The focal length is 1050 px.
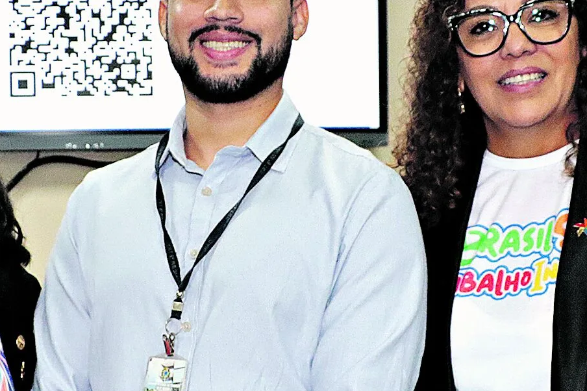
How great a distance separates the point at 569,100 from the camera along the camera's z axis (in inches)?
69.7

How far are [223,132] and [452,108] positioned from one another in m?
0.42

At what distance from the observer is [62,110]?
12.2 ft

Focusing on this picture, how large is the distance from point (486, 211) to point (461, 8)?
1.12 ft

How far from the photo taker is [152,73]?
12.3 feet

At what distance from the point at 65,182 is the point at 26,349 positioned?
223 centimetres

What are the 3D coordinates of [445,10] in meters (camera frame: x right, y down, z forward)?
(0.25, -0.31, 1.81)

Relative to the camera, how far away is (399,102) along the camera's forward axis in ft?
13.2

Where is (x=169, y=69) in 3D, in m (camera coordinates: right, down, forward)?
(-0.44, -0.45, 3.76)

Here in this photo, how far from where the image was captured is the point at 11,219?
1742 mm

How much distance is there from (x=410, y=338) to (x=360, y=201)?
22cm

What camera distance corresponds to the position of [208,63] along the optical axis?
169cm

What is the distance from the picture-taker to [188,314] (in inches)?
62.5

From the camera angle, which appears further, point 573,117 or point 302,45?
point 302,45

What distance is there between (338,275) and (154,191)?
34 centimetres

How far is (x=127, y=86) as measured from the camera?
12.3 ft

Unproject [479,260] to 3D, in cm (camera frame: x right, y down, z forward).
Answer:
(30, 10, 171)

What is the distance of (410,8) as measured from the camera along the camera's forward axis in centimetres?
409

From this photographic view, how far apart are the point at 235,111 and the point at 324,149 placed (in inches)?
6.2

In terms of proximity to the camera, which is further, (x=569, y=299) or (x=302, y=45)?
(x=302, y=45)

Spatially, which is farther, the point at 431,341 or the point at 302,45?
the point at 302,45
